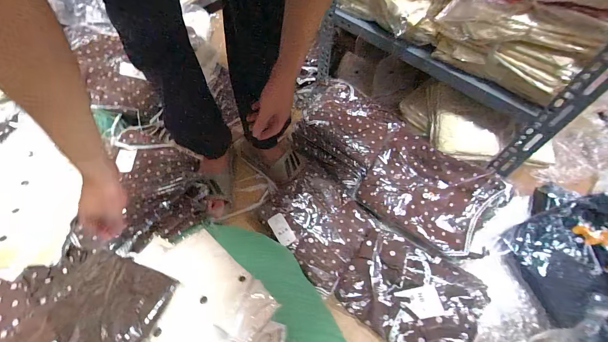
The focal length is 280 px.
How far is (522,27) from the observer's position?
1.758 feet

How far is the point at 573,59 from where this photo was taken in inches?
20.01

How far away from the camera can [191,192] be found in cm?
73.8

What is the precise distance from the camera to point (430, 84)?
84.1 cm

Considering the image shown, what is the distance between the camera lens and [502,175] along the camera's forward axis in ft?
2.255

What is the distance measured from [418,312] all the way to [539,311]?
265 millimetres

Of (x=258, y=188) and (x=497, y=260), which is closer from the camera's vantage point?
(x=497, y=260)

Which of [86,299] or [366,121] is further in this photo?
[366,121]

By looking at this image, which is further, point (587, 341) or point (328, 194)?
point (328, 194)

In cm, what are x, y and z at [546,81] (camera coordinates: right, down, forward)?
(47.3, -17.5, 55.5)

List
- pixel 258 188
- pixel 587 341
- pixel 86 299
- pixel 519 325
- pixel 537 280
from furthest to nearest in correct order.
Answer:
1. pixel 258 188
2. pixel 537 280
3. pixel 519 325
4. pixel 86 299
5. pixel 587 341

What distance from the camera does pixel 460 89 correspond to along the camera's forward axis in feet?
2.472

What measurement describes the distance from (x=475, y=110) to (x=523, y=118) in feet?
0.329

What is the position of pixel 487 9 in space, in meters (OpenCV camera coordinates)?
(0.355, -0.313, 0.550)

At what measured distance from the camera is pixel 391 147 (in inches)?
31.11

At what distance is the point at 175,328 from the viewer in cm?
45.6

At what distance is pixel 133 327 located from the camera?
1.402ft

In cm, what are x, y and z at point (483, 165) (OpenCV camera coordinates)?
(45.4, -1.4, 71.9)

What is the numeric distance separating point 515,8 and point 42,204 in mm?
1021

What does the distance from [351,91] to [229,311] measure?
28.20 inches

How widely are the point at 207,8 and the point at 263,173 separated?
94.5 centimetres

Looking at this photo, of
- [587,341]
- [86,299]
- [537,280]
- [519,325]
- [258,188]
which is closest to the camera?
[587,341]

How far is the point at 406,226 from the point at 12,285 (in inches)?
31.22
